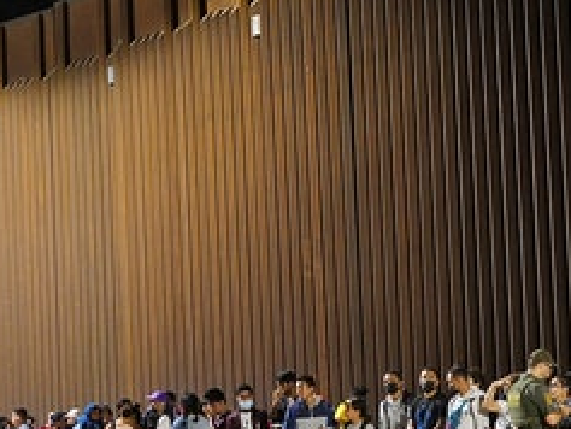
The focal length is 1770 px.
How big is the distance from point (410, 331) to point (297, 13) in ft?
17.5

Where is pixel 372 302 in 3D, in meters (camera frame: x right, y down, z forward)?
(1.19, 1.20, 24.18)

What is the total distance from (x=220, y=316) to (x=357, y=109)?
4.42m

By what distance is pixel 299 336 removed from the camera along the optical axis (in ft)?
83.6

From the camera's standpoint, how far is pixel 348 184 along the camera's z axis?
2468cm

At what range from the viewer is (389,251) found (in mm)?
23926

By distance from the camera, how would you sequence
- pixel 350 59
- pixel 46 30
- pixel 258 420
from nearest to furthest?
pixel 258 420
pixel 350 59
pixel 46 30

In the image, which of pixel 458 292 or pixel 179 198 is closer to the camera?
pixel 458 292

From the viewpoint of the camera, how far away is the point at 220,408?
20.6 meters

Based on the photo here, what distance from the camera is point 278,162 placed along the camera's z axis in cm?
2607

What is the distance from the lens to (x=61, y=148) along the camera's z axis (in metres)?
31.7

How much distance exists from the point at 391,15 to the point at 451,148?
7.49 feet

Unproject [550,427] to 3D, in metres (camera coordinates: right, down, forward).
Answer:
(2.32, 1.87, 15.49)

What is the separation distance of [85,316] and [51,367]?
1.42m

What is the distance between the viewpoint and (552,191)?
21.2 m

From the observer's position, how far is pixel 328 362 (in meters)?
24.9

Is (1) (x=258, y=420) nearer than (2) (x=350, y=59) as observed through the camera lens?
Yes

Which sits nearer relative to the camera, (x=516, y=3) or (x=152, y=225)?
(x=516, y=3)

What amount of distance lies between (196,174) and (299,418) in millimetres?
9628

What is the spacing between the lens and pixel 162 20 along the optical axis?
2927cm

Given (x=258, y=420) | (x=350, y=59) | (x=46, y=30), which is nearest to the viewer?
(x=258, y=420)

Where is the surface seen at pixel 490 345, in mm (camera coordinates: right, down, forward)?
(2564, 1645, 22169)

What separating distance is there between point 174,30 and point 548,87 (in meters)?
9.09
